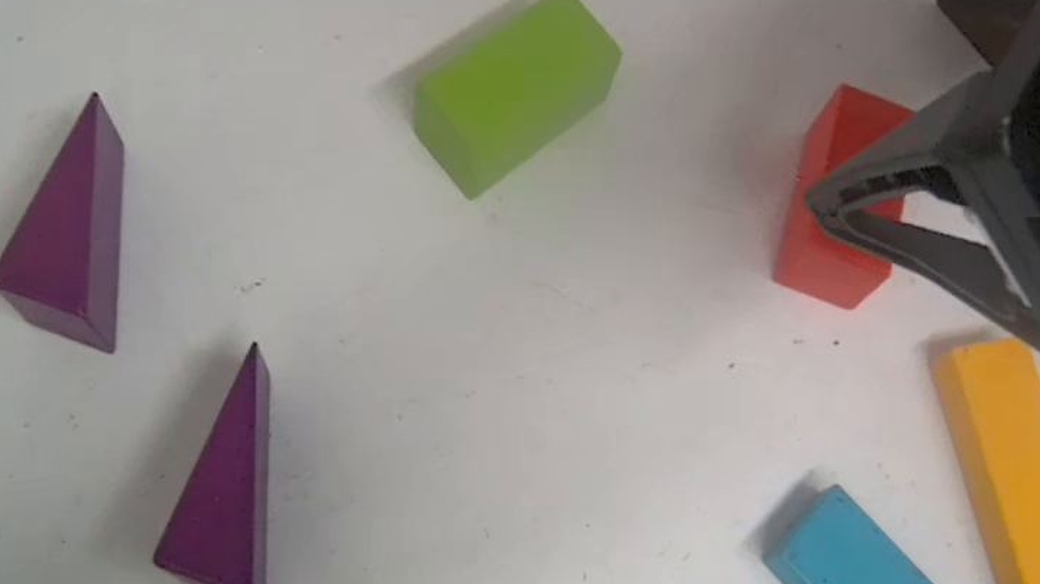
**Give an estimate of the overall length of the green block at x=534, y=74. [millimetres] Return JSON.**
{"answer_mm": 66}

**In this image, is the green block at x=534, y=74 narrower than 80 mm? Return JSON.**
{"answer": true}

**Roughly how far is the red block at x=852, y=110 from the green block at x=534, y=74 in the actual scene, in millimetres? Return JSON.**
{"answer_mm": 104}

